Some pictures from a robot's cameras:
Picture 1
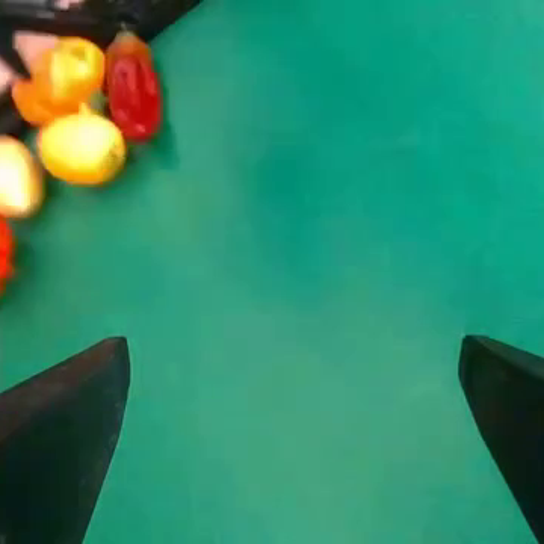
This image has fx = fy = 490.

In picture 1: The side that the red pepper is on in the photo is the left.
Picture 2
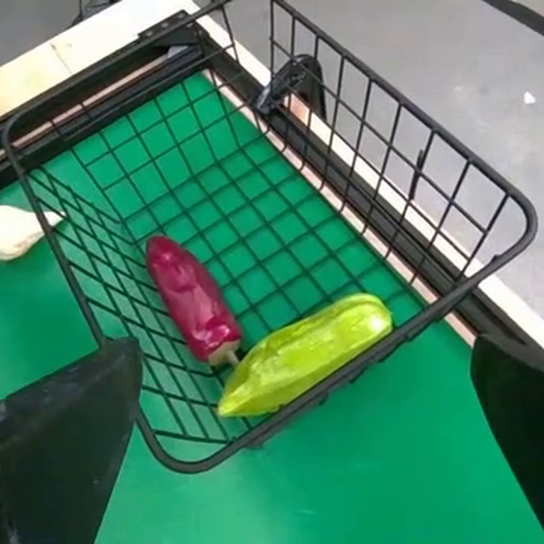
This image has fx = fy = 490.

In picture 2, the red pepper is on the left.
